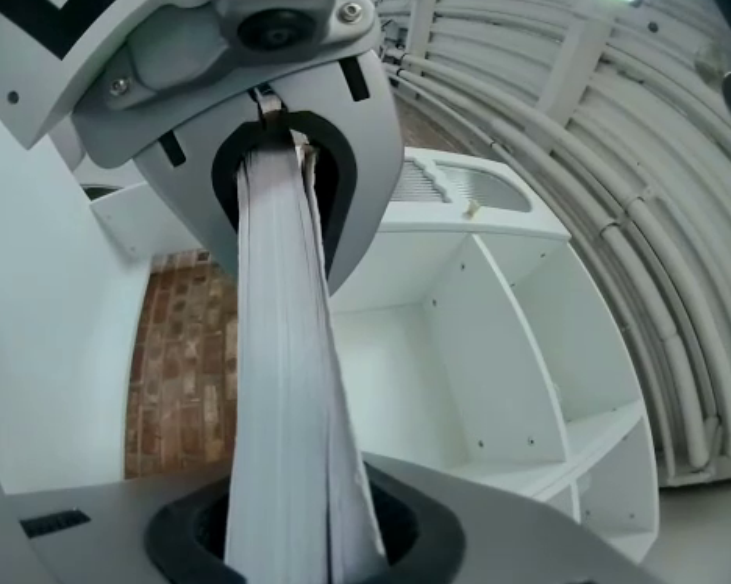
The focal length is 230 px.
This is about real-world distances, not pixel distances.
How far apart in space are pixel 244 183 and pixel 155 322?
27.39 inches

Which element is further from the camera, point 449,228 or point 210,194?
point 449,228

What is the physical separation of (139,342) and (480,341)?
832 millimetres

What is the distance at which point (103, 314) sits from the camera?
35.7 cm

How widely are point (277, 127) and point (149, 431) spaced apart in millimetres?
680

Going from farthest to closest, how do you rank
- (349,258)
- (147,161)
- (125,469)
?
(125,469) → (349,258) → (147,161)

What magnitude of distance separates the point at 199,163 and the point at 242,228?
1.23 inches

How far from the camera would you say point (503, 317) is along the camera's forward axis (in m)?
0.371

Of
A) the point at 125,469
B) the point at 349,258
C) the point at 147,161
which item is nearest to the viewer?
the point at 147,161

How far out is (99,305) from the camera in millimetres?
346

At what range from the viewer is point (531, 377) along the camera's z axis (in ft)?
1.017

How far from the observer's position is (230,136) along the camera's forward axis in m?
0.070

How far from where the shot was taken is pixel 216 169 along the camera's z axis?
3.00 inches

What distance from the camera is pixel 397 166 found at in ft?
0.326

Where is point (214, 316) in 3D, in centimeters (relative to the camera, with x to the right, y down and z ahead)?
(-41.1, 5.8, 56.0)

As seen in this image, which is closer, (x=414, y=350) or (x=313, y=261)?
(x=313, y=261)

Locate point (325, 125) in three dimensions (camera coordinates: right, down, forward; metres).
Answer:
(-0.012, -0.062, 0.080)

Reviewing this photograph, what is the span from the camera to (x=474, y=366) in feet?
1.419

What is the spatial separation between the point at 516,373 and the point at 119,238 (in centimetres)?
94.8

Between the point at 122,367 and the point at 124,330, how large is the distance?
10.4 cm

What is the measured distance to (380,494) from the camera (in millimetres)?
62

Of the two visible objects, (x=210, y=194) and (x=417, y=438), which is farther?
(x=417, y=438)

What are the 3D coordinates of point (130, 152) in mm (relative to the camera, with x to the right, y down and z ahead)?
(-80, -56, 54)
